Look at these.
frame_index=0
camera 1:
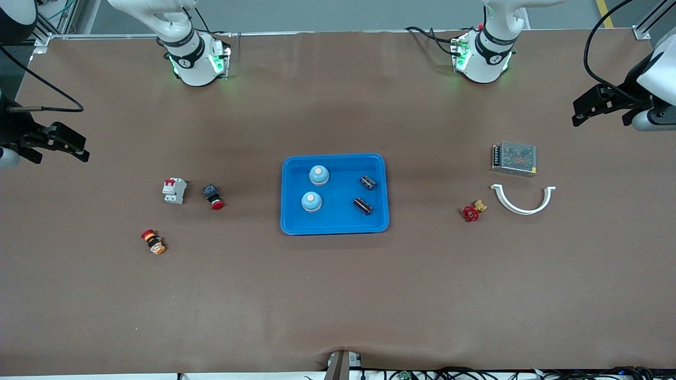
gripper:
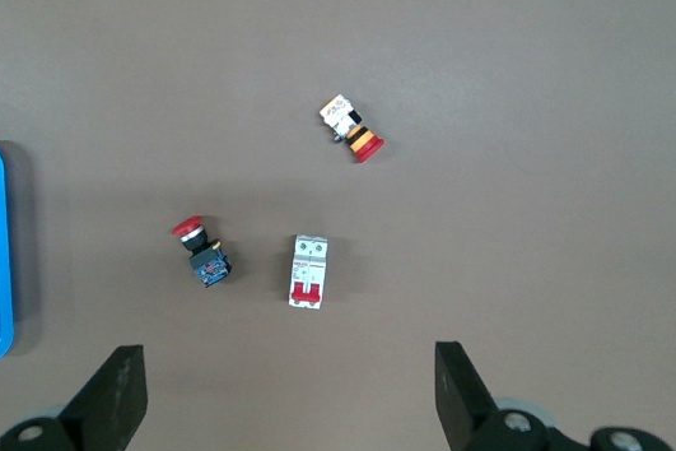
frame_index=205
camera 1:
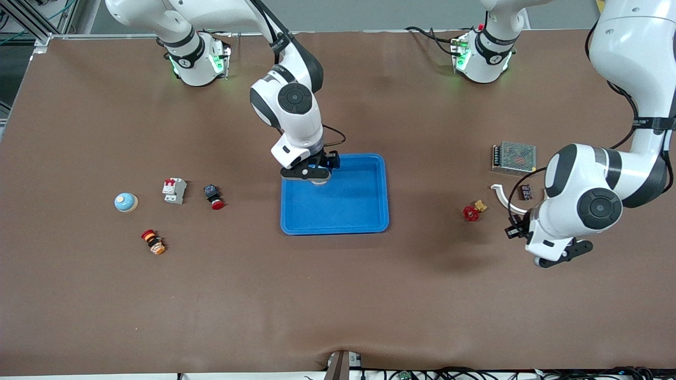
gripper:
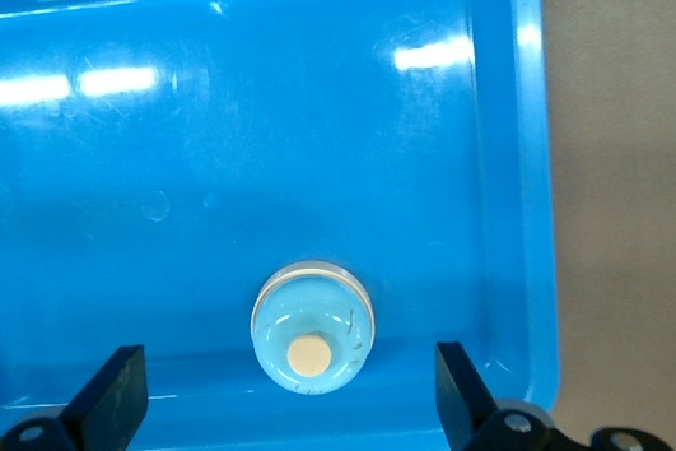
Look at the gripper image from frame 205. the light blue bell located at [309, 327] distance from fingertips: 6 centimetres
